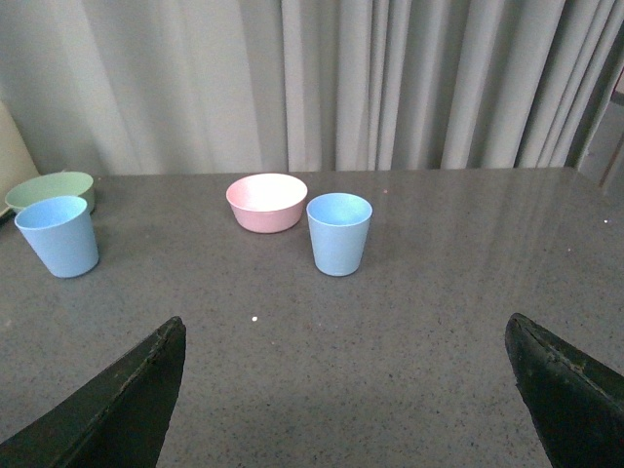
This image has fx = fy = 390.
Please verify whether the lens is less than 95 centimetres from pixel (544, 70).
Yes.
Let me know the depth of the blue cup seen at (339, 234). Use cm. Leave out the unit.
43.2
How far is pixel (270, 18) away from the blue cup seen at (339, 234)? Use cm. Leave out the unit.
38.3
